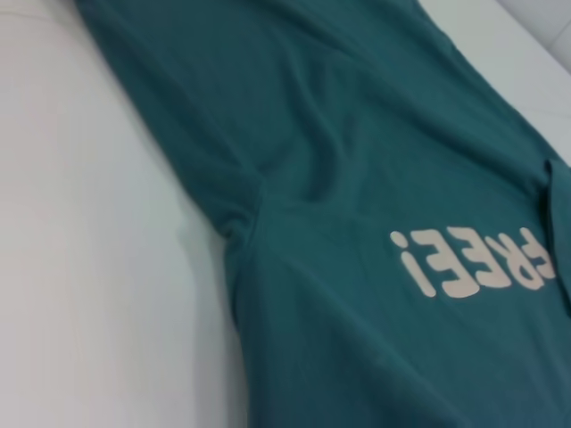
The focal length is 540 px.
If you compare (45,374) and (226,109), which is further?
(226,109)

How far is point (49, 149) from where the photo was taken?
27.2 cm

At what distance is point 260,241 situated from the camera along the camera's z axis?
27.5cm

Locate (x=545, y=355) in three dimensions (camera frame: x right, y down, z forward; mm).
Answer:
(169, 87, 348)

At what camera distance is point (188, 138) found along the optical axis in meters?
0.323

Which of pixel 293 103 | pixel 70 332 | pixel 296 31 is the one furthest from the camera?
pixel 296 31

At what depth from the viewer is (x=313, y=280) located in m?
0.271

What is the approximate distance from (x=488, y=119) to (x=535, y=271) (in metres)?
0.218

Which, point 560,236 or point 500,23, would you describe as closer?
point 560,236

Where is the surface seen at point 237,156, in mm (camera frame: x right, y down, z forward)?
(-25, -37, 328)

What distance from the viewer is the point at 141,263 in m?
0.252

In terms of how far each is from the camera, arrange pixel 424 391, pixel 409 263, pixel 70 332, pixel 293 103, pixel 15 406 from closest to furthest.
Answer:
pixel 15 406 → pixel 70 332 → pixel 424 391 → pixel 409 263 → pixel 293 103

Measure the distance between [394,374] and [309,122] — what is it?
0.680ft

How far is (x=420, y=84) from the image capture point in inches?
21.98

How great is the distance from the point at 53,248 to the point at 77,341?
46mm

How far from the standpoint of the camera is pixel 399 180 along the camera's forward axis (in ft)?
1.344

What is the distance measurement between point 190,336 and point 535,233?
33.6 cm

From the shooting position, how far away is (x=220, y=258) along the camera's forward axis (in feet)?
0.907

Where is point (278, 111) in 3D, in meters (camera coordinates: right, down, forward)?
(-0.001, -0.077, 0.392)

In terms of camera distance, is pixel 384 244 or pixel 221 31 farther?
pixel 221 31

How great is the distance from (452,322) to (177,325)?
171 millimetres

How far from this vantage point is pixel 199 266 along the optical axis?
266mm

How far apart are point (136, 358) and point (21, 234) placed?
0.073m
